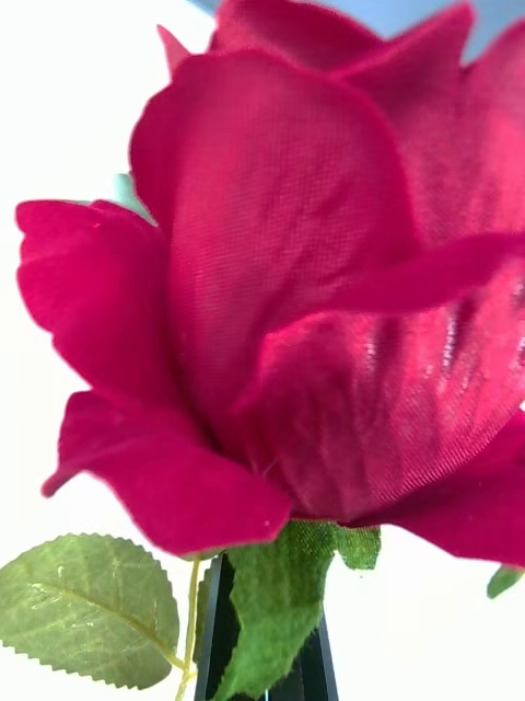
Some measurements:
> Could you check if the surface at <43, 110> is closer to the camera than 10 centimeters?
No
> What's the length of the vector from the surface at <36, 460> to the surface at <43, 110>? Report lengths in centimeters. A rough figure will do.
19 centimeters
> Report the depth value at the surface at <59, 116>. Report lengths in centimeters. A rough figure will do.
23 centimeters
